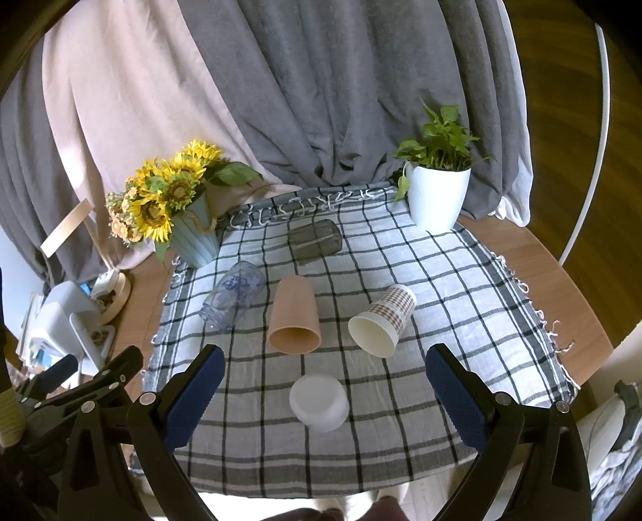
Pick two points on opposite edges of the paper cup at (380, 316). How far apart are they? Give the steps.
Actual size: about 10.4 cm
Endpoints: (365, 350), (395, 284)
Size in pixels = sqrt((395 - 365)^2 + (350 - 284)^2) = 72 px
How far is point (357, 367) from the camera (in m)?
0.32
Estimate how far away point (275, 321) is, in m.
0.32
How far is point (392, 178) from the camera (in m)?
0.60
